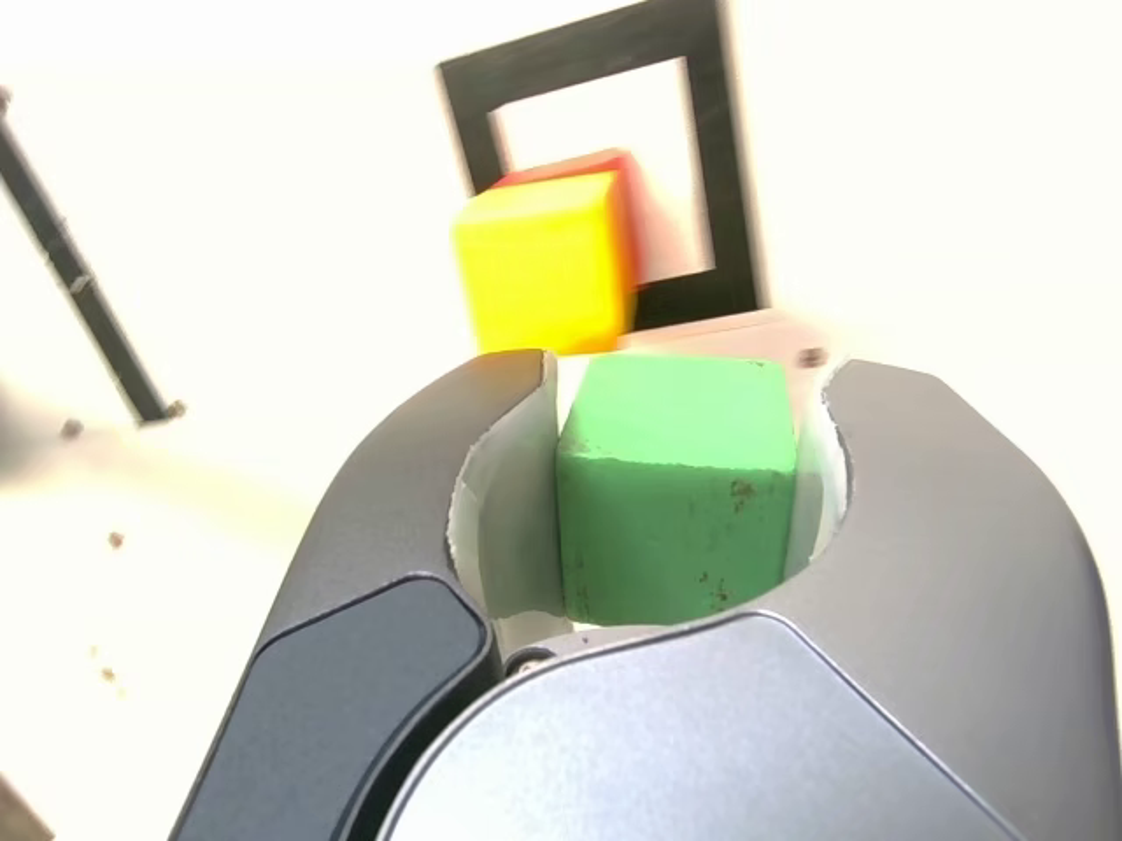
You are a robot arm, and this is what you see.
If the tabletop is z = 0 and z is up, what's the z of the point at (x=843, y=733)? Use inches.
8.4 in
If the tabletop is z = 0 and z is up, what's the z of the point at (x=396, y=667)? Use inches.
8.1 in
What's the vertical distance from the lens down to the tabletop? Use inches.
9.8 in
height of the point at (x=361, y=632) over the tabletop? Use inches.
8.0 in
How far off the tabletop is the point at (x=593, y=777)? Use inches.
8.5 in
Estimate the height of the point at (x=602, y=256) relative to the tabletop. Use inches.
3.2 in
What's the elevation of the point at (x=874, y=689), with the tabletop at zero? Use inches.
8.2 in
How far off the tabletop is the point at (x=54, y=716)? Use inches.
0.0 in
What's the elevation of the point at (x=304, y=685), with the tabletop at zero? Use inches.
8.2 in
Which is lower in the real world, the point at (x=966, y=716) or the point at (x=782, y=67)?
the point at (x=782, y=67)
